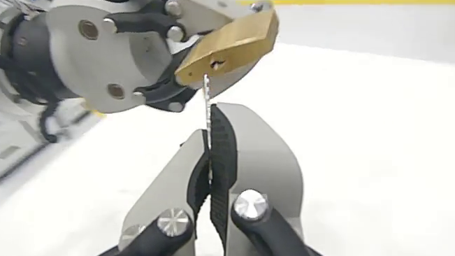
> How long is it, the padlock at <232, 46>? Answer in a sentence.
The estimated length of the padlock at <232, 46> is 5.4 cm.
